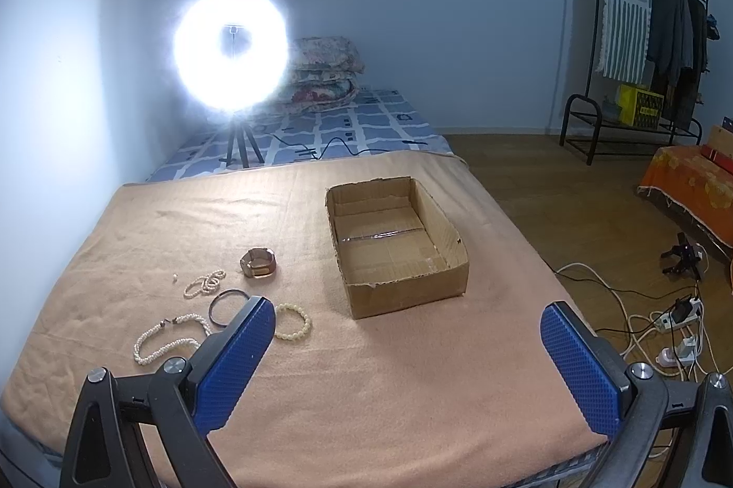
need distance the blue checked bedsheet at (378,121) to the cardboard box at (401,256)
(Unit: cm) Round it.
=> 84 cm
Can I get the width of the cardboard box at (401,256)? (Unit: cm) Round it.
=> 19 cm
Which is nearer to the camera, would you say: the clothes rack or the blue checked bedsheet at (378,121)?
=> The blue checked bedsheet
